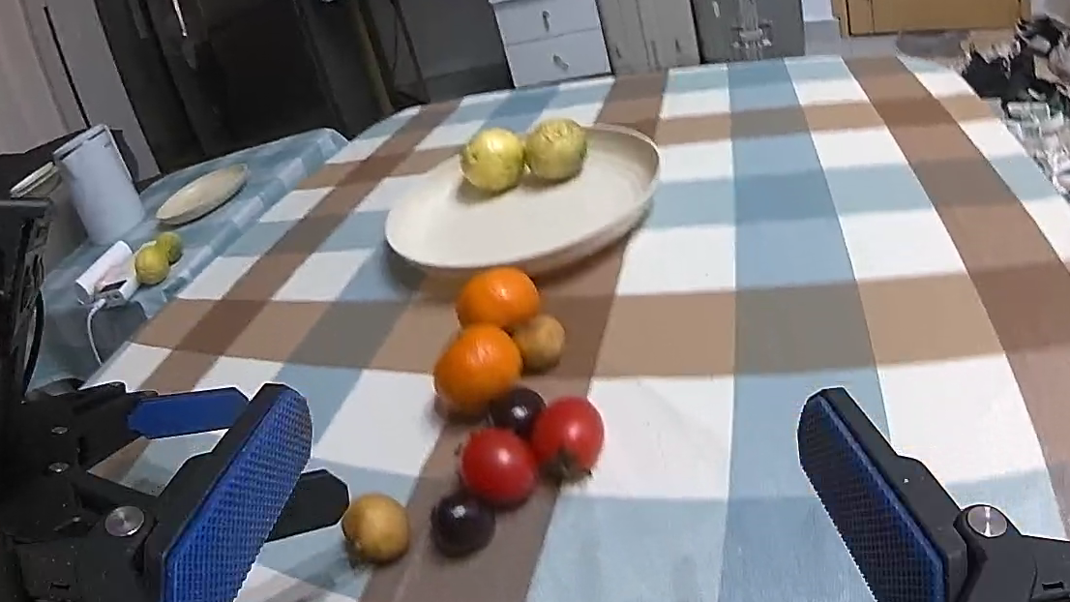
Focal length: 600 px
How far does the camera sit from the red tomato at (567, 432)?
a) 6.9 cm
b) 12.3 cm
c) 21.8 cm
c

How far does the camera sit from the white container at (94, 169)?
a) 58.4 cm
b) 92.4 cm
b

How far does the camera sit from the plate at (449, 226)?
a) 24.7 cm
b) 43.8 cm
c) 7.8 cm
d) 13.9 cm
b

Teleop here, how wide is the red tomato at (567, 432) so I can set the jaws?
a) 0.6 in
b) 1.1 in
b

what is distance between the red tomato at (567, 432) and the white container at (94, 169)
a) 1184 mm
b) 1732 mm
a

